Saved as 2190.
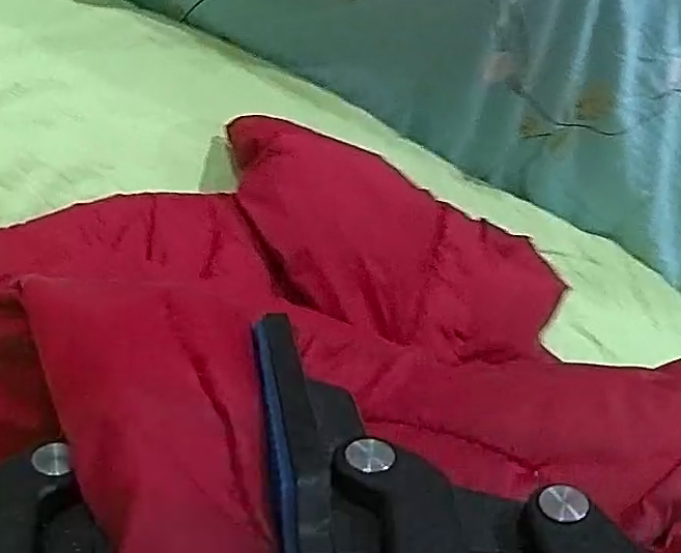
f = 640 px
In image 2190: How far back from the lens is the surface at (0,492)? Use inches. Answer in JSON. {"result_in": 2.8}
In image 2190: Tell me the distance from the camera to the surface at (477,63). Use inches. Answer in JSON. {"result_in": 18.1}
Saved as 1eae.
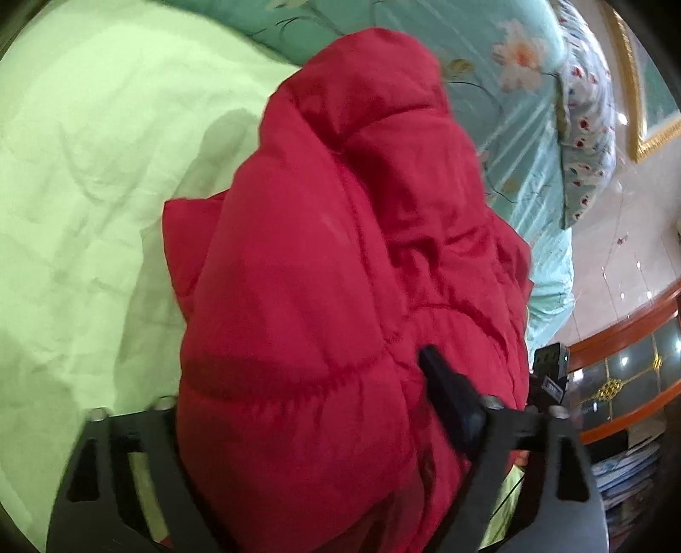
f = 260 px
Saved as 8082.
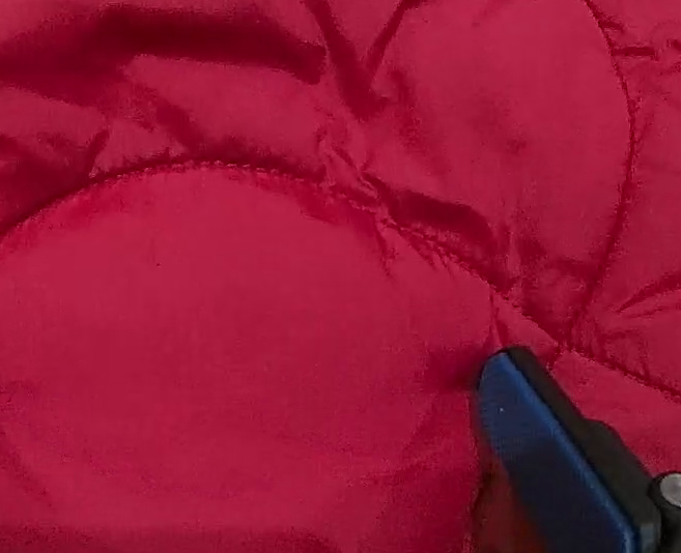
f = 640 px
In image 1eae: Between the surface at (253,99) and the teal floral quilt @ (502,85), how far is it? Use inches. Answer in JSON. {"result_in": 11.4}
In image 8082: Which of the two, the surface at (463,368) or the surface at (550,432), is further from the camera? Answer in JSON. {"result": "surface at (463,368)"}
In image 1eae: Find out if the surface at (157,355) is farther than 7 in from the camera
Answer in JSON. {"result": false}
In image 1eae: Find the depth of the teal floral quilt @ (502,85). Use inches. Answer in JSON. {"result_in": 7.8}
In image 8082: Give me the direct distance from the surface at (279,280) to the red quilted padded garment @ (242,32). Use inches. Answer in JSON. {"result_in": 1.7}
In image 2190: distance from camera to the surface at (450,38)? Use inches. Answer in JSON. {"result_in": 17.1}
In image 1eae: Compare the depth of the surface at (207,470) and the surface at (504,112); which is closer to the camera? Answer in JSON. {"result": "surface at (207,470)"}
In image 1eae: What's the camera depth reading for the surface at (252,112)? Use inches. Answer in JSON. {"result_in": 5.7}
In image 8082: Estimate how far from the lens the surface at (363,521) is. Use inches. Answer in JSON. {"result_in": 4.0}
